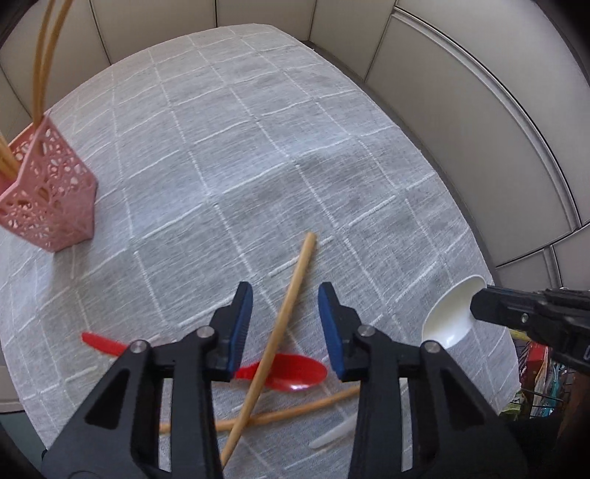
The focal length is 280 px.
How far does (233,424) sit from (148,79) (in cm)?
38.3

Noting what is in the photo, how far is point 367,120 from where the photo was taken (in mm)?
214

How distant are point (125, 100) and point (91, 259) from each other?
20.7 centimetres

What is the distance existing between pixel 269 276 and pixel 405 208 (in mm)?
129

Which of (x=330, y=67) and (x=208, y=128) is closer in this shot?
(x=208, y=128)

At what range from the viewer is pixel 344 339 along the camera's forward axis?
67 mm

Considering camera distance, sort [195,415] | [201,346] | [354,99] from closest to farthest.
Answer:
[195,415] < [201,346] < [354,99]

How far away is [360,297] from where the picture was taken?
150 millimetres

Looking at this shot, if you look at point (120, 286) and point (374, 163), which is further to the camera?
point (374, 163)

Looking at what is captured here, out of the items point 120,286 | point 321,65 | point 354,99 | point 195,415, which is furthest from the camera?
point 321,65

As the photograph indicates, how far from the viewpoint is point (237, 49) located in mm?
249

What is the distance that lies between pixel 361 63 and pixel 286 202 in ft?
2.41

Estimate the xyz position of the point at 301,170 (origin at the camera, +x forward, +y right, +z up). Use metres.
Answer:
(0.179, 0.014, 0.049)

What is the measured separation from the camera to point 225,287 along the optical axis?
0.14 metres

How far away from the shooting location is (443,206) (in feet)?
0.61

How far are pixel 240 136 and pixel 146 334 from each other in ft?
0.59

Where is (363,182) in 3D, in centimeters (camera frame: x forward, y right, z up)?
(18.2, 6.7, 4.1)

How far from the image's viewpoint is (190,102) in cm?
20.4

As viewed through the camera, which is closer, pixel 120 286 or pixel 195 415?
pixel 195 415

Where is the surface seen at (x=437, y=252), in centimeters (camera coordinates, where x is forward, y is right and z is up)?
(16.9, 13.5, -1.8)

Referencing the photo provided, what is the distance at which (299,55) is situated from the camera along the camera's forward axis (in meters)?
0.25

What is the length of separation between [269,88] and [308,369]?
0.873ft

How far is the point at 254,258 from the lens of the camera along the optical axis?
0.501ft
